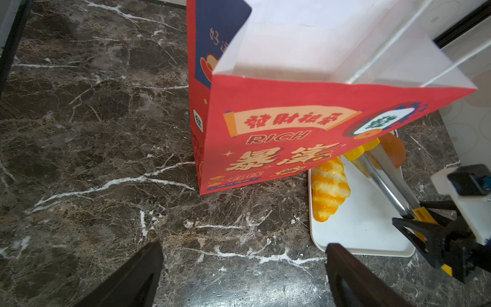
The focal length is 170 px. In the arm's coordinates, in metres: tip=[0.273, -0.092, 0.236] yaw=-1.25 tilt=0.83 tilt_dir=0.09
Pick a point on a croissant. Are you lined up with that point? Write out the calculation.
Croissant: at (331, 191)
Spot straight below the gripper: (212, 226)
Offset right in the picture ≈ 0.218 m
Offset up in the picture ≈ 0.058 m
Picture right, in the arm's axes = (cos(yaw), sin(yaw)) = (cos(-1.25), sin(-1.25)) = (0.315, -0.949)
Picture up, in the arm's axes = (-sin(yaw), cos(yaw)) = (0.949, 0.315)
Move = offset right · picture right + offset up · picture up = 0.218 · (0.315, -0.949) + 0.058 · (0.949, 0.315) = (0.124, -0.189) m
Goal = tip + move = (0.273, -0.092) + (0.124, -0.189) = (0.397, -0.281) m
Distance to move = √(0.124² + (-0.189)²) = 0.226 m
Lined up (within 0.02 m)? 0.226 ≥ 0.02, so no
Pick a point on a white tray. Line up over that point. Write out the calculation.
White tray: at (360, 227)
Spot straight below the gripper: (212, 226)
Offset right in the picture ≈ 0.324 m
Offset up in the picture ≈ -0.008 m
Picture right, in the arm's axes = (cos(yaw), sin(yaw)) = (cos(-1.25), sin(-1.25)) = (0.315, -0.949)
Picture up, in the arm's axes = (-sin(yaw), cos(yaw)) = (0.949, 0.315)
Move = offset right · picture right + offset up · picture up = 0.324 · (0.315, -0.949) + (-0.008) · (0.949, 0.315) = (0.094, -0.310) m
Goal = tip + move = (0.273, -0.092) + (0.094, -0.310) = (0.367, -0.402) m
Distance to move = √(0.094² + (-0.310)²) = 0.324 m
Already lined up (within 0.02 m)? 0.324 ≥ 0.02, so no
